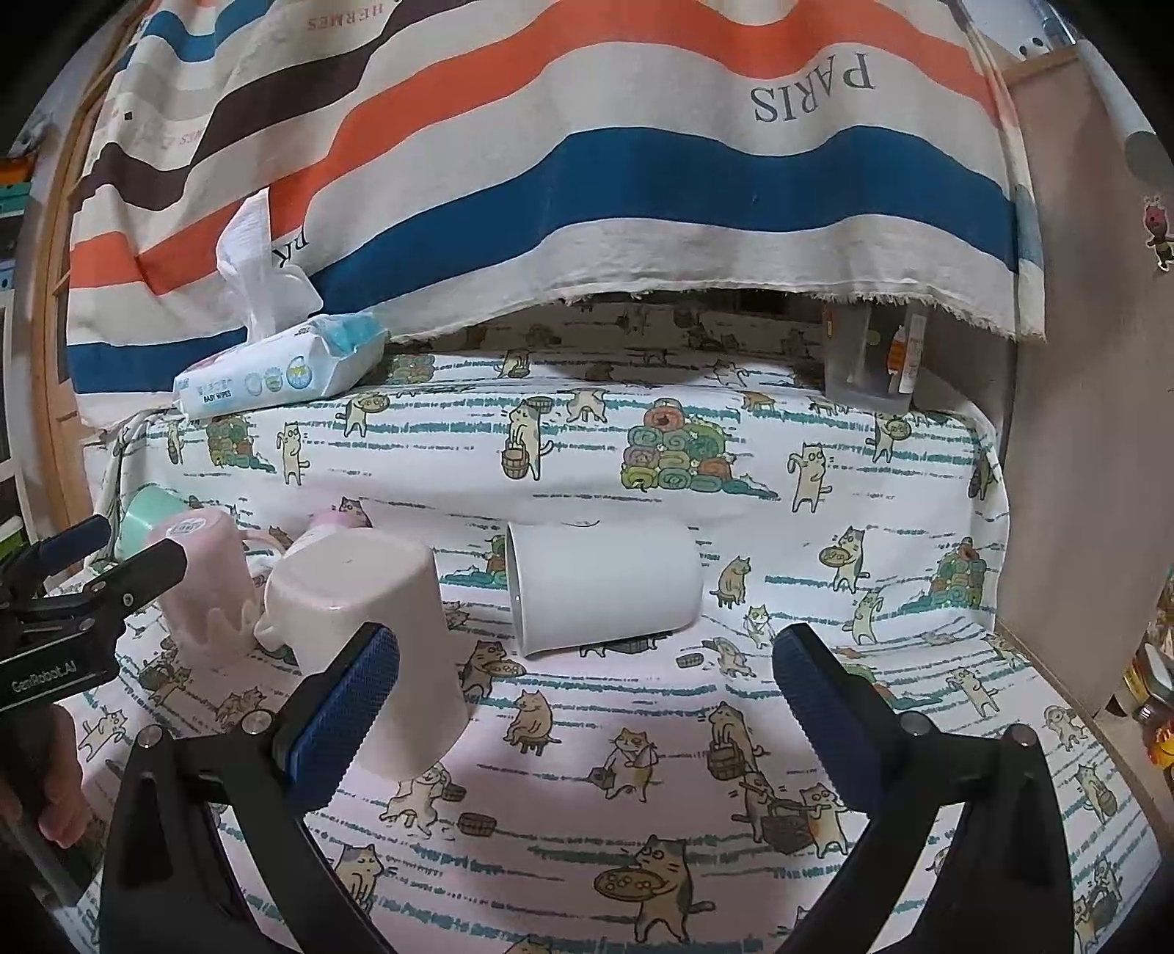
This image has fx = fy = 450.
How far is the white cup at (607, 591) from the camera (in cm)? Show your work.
True size ≈ 7.0 cm
Opposite edges: (597, 523), (614, 640)
Size in pixels = √((614 - 597)² + (640 - 523)²) = 118 px
Distance from the camera = focal length × true size / size in pixels = 450 × 7.0 / 118 = 26.7 cm
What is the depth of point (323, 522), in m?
0.301
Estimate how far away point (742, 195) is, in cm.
25.6
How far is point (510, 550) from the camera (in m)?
0.304
